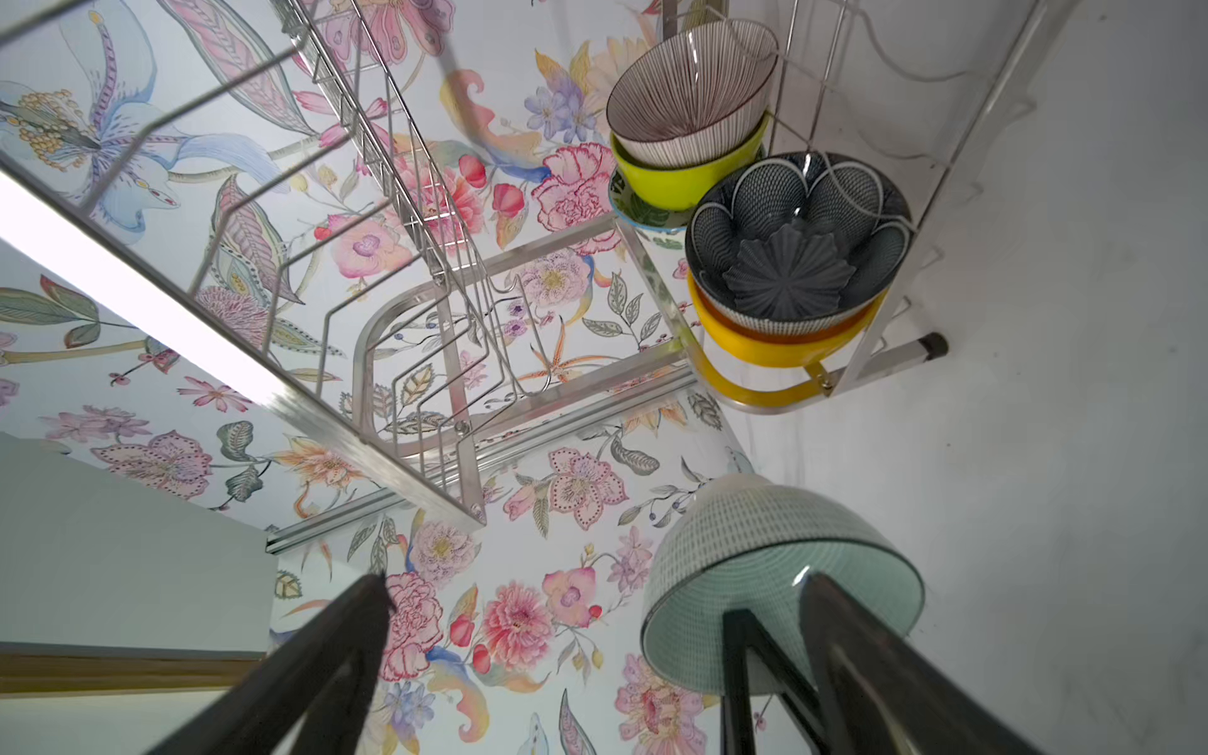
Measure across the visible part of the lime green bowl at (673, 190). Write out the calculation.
True size ≈ 8.9 cm
Edge pixels: (625, 177), (755, 157)
Size in the image = √((755 − 625)² + (177 − 157)²) = 132 px
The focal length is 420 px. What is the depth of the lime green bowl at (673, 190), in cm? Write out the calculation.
Distance from the camera = focal length × true size / size in the image = 420 × 8.9 / 132 = 28.3 cm
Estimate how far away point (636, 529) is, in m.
0.78
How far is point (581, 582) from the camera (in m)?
0.75
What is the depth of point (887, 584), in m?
0.18
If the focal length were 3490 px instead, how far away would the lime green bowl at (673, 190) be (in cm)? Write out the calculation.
Distance from the camera = focal length × true size / size in the image = 3490 × 8.9 / 132 = 235.3 cm
